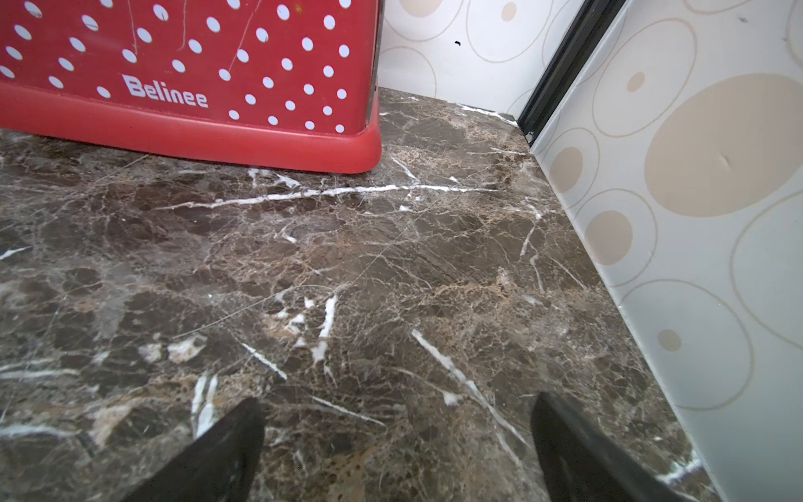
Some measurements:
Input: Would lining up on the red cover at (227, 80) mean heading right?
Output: No.
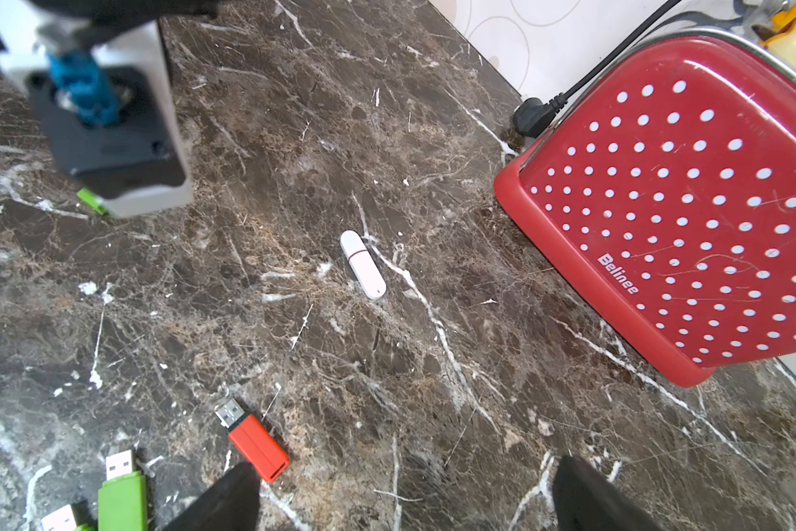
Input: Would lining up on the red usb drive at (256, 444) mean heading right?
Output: No.
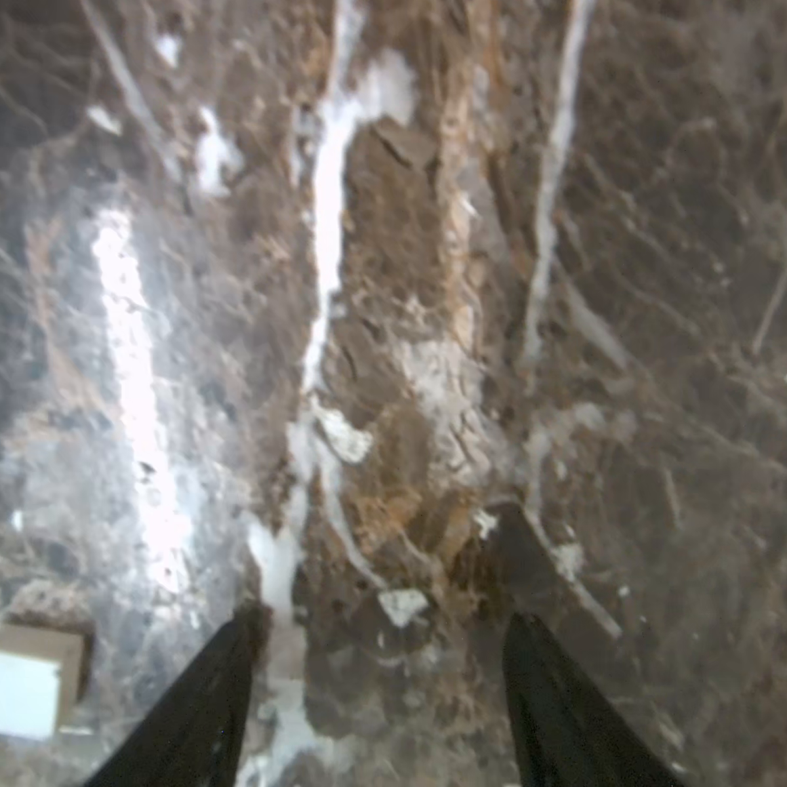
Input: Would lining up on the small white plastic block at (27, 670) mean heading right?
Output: No.
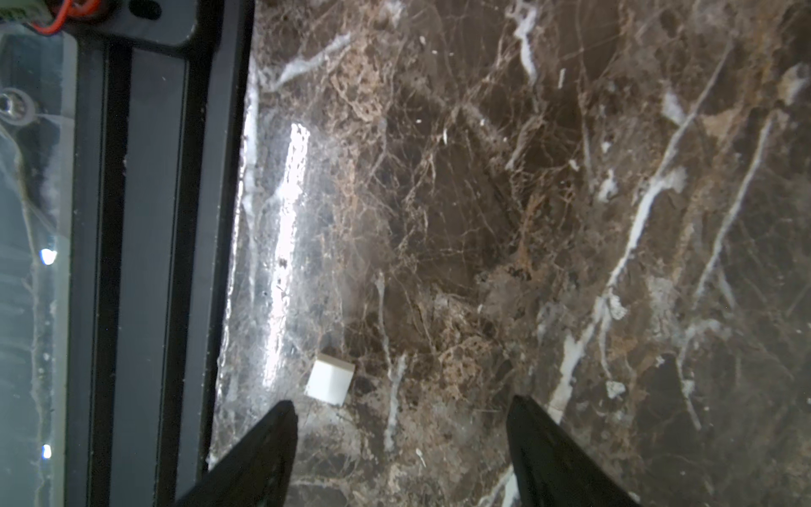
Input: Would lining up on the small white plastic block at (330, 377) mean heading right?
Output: No.
